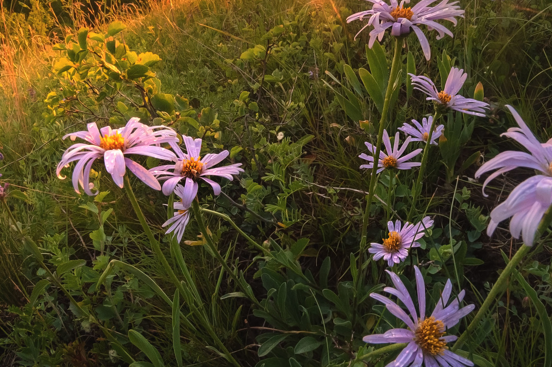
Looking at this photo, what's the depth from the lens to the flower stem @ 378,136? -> about 22.9 cm
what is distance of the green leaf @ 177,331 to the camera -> about 21.2 cm
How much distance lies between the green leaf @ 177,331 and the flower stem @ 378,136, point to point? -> about 11.0 cm
